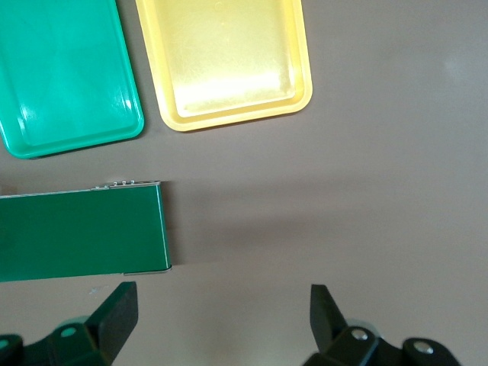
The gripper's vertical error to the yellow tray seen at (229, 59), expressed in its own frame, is 0.24 m up.
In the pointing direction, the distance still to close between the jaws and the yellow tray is 0.38 m.
